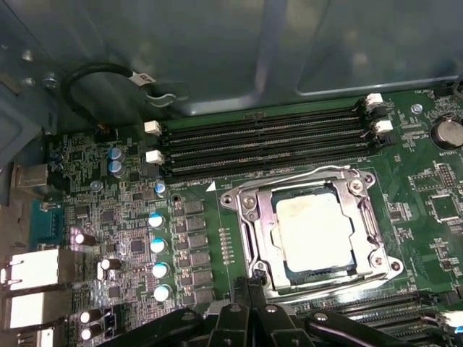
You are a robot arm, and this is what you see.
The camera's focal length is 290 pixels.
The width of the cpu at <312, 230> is 5.0 cm.
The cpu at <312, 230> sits 17.2 cm from the camera.
